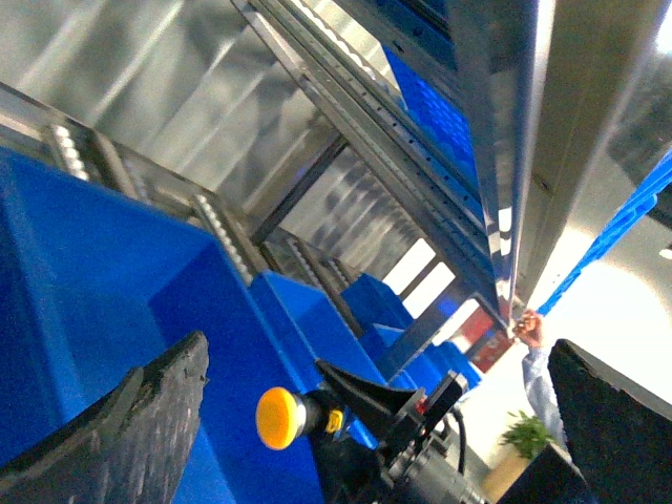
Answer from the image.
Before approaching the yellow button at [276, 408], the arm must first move 5 centimetres left and 18 centimetres down.
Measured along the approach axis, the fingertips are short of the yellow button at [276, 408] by 13 centimetres.
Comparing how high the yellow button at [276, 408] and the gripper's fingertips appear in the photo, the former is lower.
